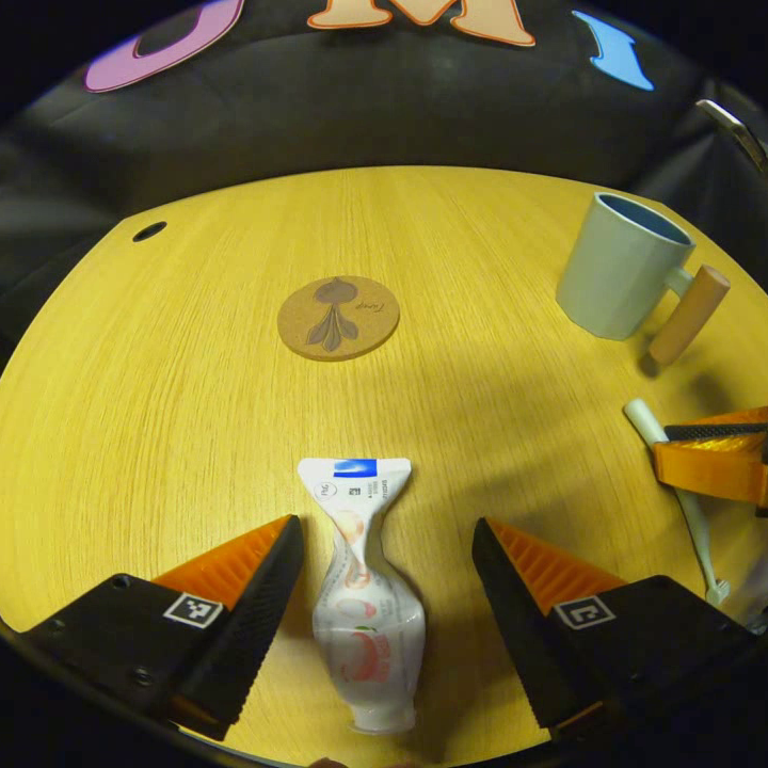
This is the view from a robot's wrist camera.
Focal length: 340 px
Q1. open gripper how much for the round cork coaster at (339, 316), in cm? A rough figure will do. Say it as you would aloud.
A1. Eight centimetres

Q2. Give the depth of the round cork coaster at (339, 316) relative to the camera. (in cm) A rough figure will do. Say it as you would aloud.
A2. Twenty-two centimetres

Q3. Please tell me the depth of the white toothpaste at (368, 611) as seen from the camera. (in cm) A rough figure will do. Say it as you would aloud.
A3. Eleven centimetres

